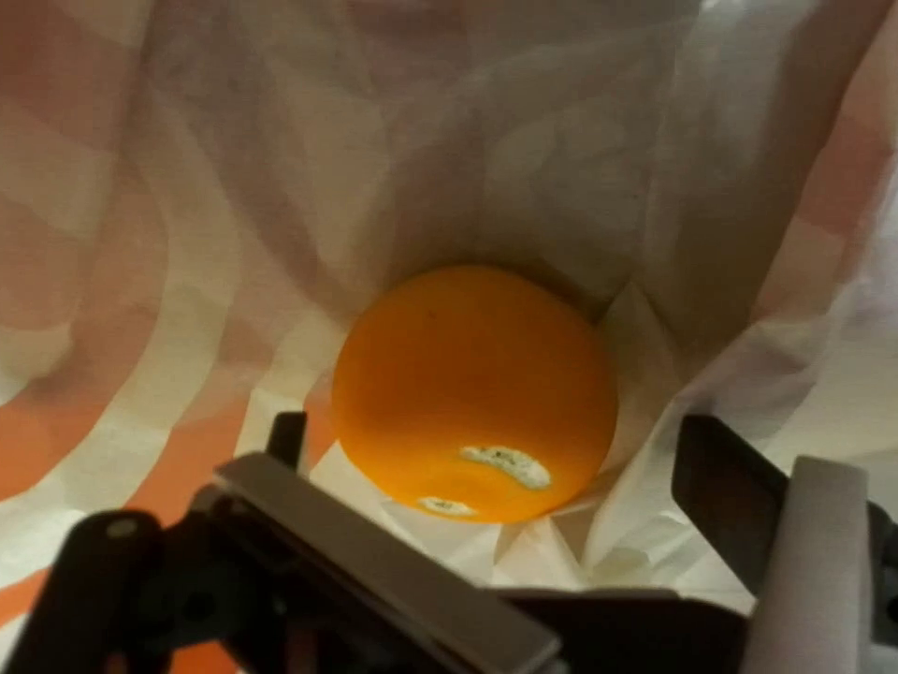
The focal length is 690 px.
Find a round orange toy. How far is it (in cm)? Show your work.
Position in the image: (471, 377)
Endpoints: (341, 352), (610, 436)
Size in the image = √((610 - 341)² + (436 - 352)²) = 282 px
Physical size ≈ 6.2 cm
Depth = focal length × physical size / size in the image = 690 × 6.2 / 282 = 15.2 cm
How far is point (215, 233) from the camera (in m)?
0.16
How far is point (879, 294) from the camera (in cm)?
14.0
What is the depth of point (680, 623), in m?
0.09
